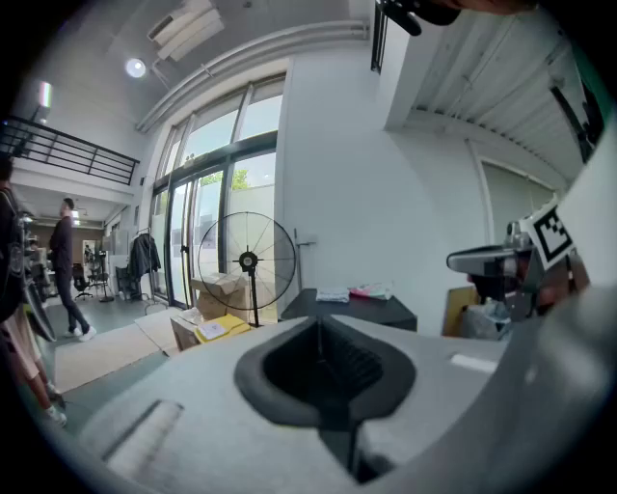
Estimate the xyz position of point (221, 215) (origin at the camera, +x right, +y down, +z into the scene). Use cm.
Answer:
(-125.3, -39.9, 176.9)

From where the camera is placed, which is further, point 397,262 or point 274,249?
point 274,249

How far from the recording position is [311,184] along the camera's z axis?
130.3cm

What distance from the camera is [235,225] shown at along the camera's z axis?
5.183ft

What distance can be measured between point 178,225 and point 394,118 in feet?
10.932

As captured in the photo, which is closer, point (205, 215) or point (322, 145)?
point (322, 145)

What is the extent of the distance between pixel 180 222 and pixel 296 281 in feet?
7.529

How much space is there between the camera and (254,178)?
1.772 meters

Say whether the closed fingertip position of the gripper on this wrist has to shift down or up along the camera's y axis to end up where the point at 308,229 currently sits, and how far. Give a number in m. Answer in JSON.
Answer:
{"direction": "up", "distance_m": 0.197}

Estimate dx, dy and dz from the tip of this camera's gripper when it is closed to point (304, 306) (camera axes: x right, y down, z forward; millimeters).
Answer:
(-56, 263, 606)

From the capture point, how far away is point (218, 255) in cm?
173.9

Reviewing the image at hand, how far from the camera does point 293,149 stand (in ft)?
4.394

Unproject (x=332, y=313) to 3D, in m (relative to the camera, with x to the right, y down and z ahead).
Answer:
(0.083, 0.307, 0.618)

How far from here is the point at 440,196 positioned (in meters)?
1.097

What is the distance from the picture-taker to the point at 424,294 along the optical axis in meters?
1.120

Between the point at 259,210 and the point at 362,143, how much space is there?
1.371 meters

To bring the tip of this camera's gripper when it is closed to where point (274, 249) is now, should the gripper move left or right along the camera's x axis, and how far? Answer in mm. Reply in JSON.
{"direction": "left", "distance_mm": 381}

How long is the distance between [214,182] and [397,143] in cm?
244.6

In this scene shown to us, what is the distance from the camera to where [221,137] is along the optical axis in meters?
1.879

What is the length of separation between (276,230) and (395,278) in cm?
117.9

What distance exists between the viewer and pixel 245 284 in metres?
1.510

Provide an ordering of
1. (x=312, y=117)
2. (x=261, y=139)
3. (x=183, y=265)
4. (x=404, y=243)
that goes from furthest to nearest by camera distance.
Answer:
1. (x=183, y=265)
2. (x=261, y=139)
3. (x=312, y=117)
4. (x=404, y=243)

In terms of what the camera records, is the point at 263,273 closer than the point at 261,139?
Yes

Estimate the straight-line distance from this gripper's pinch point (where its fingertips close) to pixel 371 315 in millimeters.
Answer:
554

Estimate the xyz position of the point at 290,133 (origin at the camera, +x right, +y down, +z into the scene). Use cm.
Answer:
(-24.8, -121.0, 134.8)

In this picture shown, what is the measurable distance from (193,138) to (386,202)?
365.2cm

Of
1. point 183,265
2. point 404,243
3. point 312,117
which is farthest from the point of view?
point 183,265
